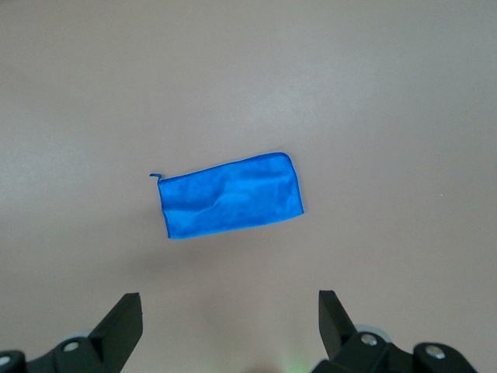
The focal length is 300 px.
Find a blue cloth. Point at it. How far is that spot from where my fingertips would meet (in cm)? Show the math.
Where the fingertips would meet: pixel (230, 297), depth ≈ 16.4 cm
Blue cloth: pixel (252, 192), depth ≈ 64.3 cm
Ahead = object depth − fingertip depth = 64.3 − 16.4 = 47.9 cm
Right of the fingertips ≈ 1.6 cm
Down from the fingertips ≈ -5.0 cm
Total distance = √(ahead² + right² + down²) = √(47.9² + 1.6² + (-5.0)²) = 48.2 cm
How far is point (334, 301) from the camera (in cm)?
13.5
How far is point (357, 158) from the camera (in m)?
0.634
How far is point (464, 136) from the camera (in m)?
0.626
